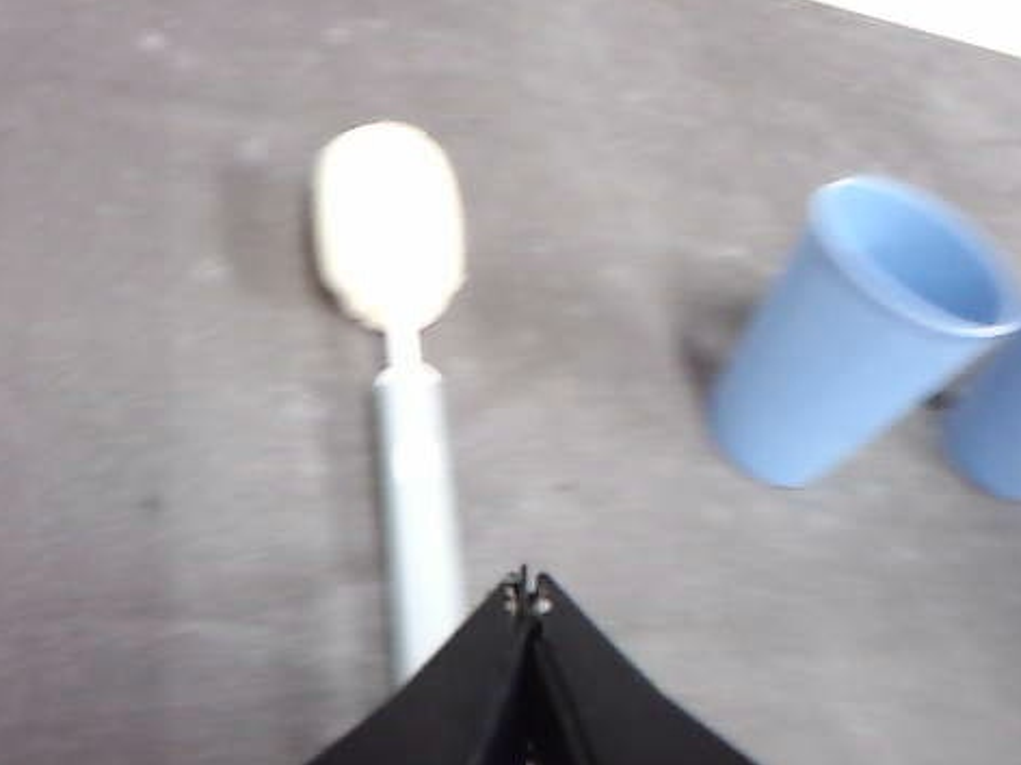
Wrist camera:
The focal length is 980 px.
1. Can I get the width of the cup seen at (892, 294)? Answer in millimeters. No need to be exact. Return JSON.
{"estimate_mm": 70}
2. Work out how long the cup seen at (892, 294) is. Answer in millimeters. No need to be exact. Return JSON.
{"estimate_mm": 128}
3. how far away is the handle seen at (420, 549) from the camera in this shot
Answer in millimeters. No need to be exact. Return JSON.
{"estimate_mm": 309}
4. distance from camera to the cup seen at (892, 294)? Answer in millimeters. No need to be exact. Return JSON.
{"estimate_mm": 337}
